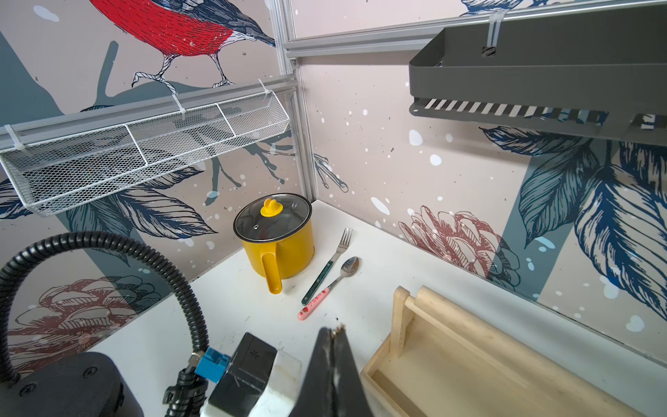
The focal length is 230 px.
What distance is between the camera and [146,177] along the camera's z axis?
1.421ft

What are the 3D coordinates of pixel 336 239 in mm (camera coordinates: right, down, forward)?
(14, 82, 628)

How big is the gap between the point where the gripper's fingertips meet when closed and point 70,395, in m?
0.160

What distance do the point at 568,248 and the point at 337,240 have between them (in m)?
0.449

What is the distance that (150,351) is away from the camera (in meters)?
0.430

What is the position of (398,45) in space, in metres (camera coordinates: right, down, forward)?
(0.116, -0.260, 0.404)

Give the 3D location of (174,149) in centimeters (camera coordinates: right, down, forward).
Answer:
(-30.5, -10.2, 45.4)

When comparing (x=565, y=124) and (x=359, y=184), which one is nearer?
(x=565, y=124)

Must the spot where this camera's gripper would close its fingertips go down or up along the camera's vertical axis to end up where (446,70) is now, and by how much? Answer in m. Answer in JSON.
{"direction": "up", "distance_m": 0.193}

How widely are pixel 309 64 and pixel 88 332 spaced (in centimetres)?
75.2

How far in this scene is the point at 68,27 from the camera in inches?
14.21

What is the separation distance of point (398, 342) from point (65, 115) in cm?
59.6

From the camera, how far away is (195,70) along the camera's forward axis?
1.615ft

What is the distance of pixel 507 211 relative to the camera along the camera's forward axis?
43.9 cm

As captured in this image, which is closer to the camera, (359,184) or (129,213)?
(129,213)

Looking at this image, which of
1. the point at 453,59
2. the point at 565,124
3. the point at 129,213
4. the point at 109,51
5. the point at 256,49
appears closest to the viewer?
the point at 565,124

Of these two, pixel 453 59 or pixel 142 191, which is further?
pixel 142 191

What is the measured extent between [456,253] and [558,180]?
9.21 inches

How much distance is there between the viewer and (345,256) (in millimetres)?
573

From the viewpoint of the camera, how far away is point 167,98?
0.433 m

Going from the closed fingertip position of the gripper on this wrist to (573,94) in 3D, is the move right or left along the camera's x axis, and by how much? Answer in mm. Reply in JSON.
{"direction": "right", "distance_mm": 215}

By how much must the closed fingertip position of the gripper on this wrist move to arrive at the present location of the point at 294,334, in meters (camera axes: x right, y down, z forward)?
(-0.068, 0.170, 0.336)

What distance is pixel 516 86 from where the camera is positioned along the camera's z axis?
0.230 meters

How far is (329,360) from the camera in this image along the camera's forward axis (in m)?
0.075

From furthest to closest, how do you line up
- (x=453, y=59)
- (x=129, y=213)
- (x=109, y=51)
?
(x=129, y=213) → (x=109, y=51) → (x=453, y=59)

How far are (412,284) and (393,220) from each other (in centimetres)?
18.6

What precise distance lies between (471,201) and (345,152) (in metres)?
0.333
